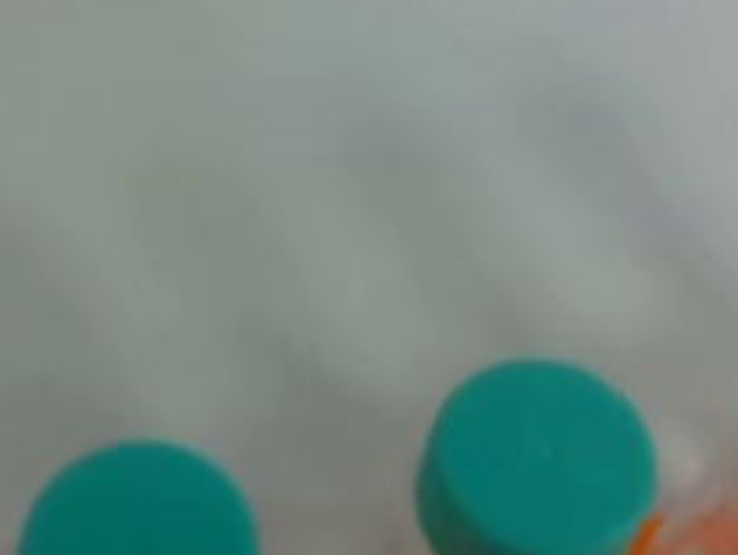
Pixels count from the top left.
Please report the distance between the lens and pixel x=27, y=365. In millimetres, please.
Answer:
The depth is 290 millimetres.
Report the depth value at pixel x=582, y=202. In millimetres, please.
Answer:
Estimated at 335 millimetres.
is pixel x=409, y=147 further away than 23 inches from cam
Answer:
no
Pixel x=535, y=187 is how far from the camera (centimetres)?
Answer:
Roughly 33.5 centimetres from the viewpoint.
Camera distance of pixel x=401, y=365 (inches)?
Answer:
Somewhere near 11.9 inches.
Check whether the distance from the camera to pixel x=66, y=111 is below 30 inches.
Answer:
yes
